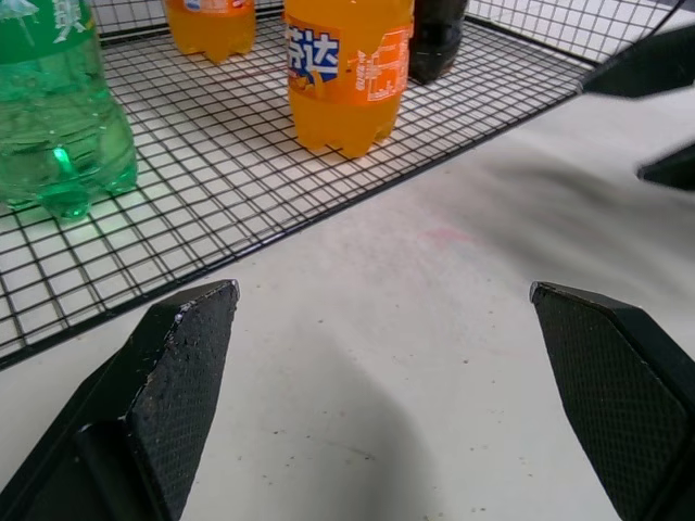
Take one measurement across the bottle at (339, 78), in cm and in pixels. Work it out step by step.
Actual size ~ 5.9 cm
Opposite edges: (289, 78), (406, 78)
Apparent size = 406 - 289 = 117 px
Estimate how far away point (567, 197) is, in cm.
22.2
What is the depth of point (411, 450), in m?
0.125
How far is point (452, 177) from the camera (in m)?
0.228
